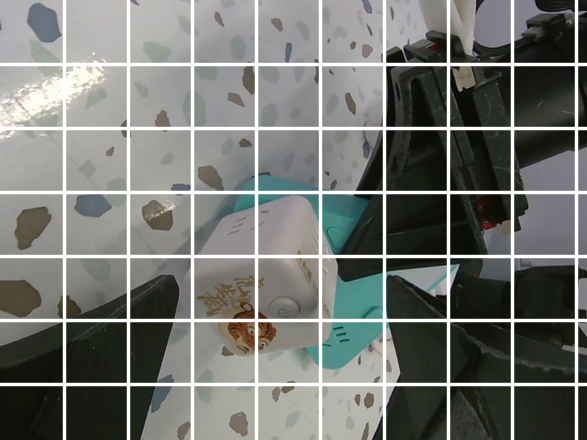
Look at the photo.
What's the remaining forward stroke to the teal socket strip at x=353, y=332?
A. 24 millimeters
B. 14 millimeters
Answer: A
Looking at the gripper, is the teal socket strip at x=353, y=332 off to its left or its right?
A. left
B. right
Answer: B
